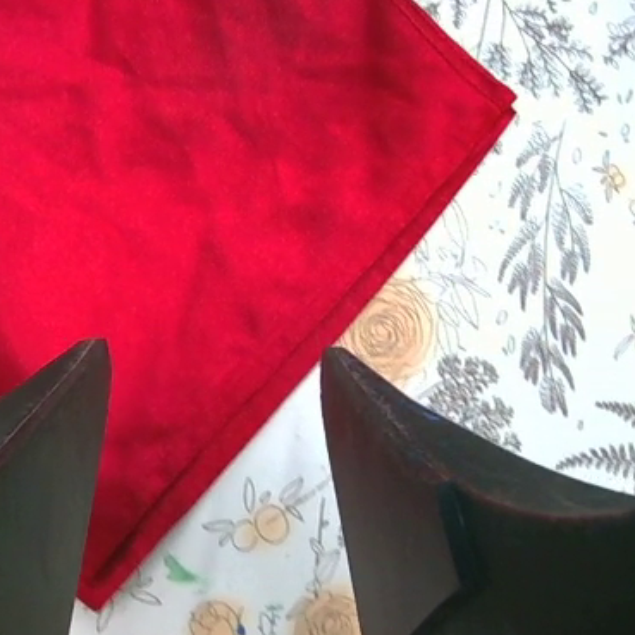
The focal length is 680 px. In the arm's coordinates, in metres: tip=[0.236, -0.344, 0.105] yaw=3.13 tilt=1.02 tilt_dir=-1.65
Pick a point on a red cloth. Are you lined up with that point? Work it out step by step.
Red cloth: pixel (12, 112)
Going straight down, the gripper lands at: (187, 364)
Gap right in the picture ≈ -0.061 m
Gap up in the picture ≈ 0.085 m
Picture right, in the arm's axes = (cos(yaw), sin(yaw)) = (cos(3.13), sin(3.13)) = (-1.000, 0.012)
Picture up, in the arm's axes = (-sin(yaw), cos(yaw)) = (-0.012, -1.000)
Move = gap right · picture right + gap up · picture up = -0.061 · (-1.000, 0.012) + 0.085 · (-0.012, -1.000) = (0.060, -0.086) m
Goal = tip + move = (0.236, -0.344) + (0.060, -0.086) = (0.296, -0.430) m
Length of the move = √(0.060² + (-0.086)²) = 0.105 m
Lined up (within 0.02 m)? 0.105 ≥ 0.02, so no
